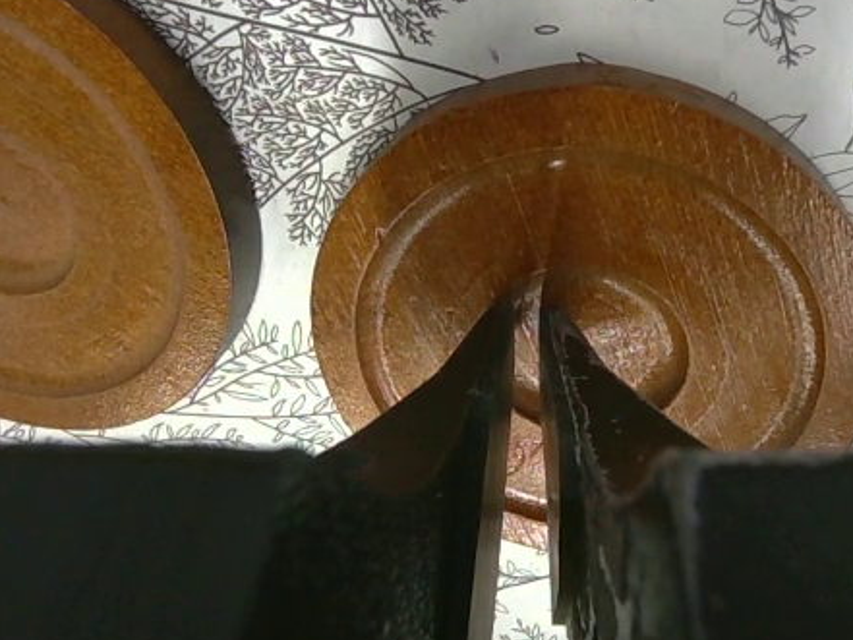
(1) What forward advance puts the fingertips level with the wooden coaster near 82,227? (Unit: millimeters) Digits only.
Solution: 15
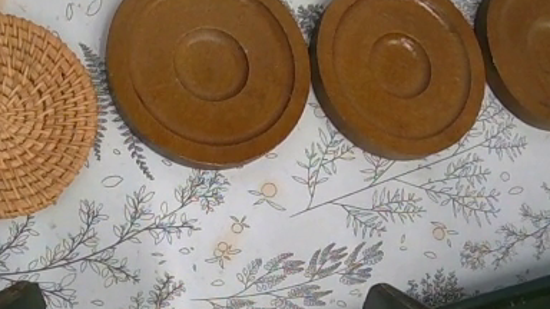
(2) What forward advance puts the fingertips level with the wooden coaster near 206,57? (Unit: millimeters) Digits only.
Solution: 174
